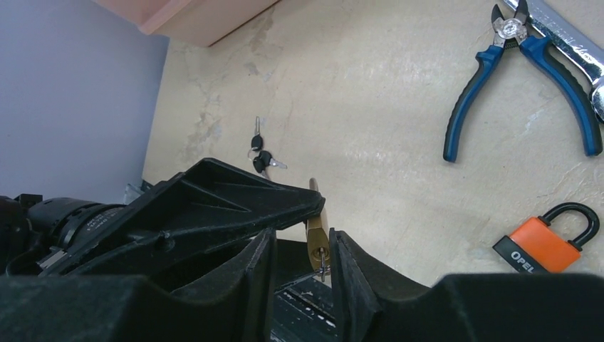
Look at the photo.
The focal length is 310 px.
Q: Which way, and how far, should the hand shift sideways to be centered on the wrench near [570, 43]?
a. 21.9 cm right
b. 21.9 cm left
A: a
Q: Still short of the padlock near [317, 229] after the jaws advance 2 cm straight ahead?
a. No
b. Yes
A: a
Q: How far off is the key near [323, 269] from the hand's fingertips?
a. 1.9 cm
b. 3.5 cm
A: b
